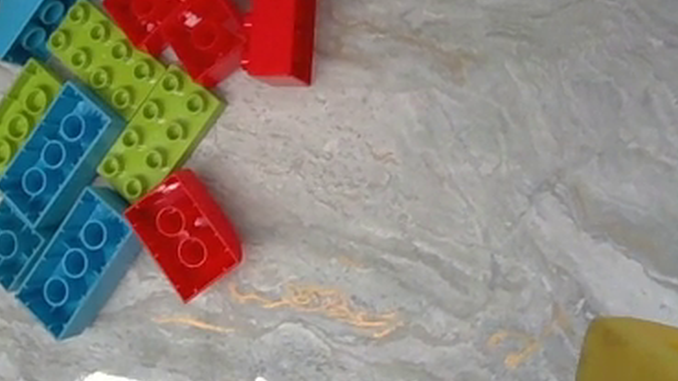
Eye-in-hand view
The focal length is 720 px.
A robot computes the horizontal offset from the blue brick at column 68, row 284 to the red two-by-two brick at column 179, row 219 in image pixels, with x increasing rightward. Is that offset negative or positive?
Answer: Positive.
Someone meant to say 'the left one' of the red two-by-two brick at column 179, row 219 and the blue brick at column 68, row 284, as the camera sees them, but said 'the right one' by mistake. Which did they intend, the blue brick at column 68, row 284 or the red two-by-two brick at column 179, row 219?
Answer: The blue brick.
